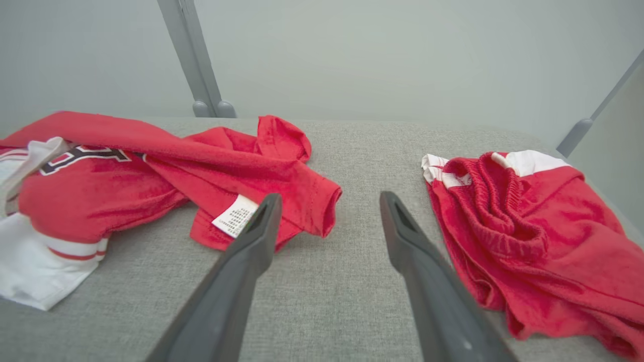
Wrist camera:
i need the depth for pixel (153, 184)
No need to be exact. Roughly 20cm.
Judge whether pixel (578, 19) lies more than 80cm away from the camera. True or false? False
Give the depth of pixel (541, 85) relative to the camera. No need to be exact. It's 55cm away.
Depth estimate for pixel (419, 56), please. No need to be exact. Maybe 53cm.
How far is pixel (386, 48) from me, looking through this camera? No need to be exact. Roughly 52cm.
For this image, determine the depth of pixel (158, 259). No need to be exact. Its depth is about 18cm.
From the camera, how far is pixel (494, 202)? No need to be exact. It's 19cm away.
